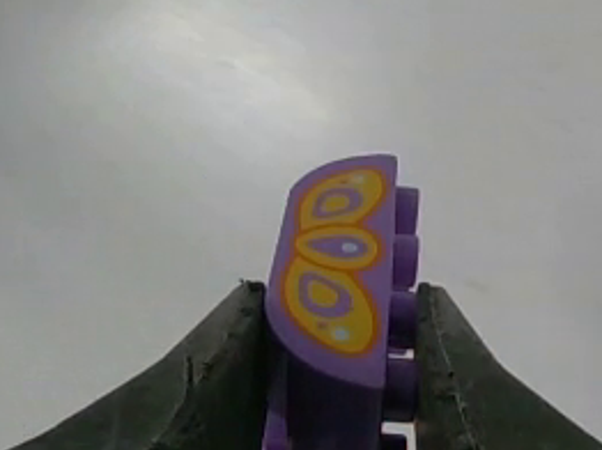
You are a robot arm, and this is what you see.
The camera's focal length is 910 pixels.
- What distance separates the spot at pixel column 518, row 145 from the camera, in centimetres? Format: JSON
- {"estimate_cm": 32.4}
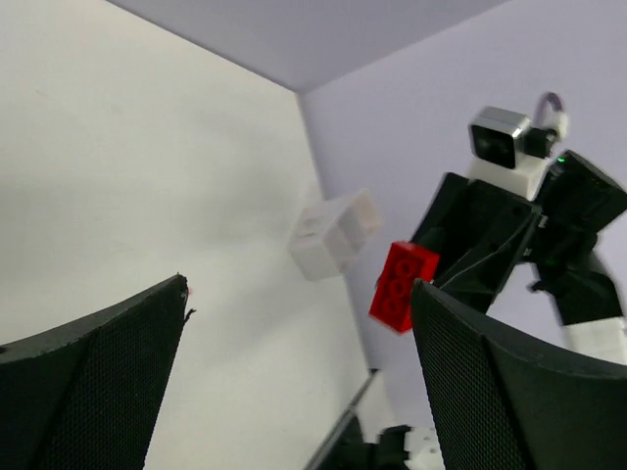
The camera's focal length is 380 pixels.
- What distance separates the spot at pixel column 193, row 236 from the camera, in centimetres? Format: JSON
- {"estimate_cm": 49.4}
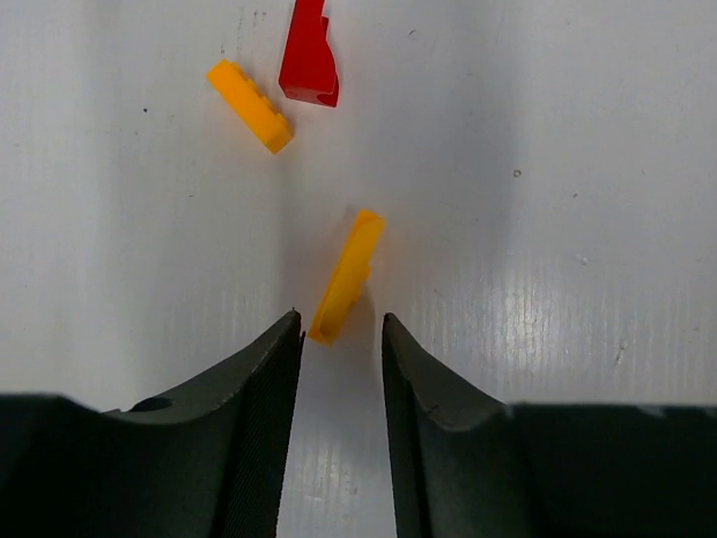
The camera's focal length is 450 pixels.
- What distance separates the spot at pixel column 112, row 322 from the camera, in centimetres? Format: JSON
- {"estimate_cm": 17.2}
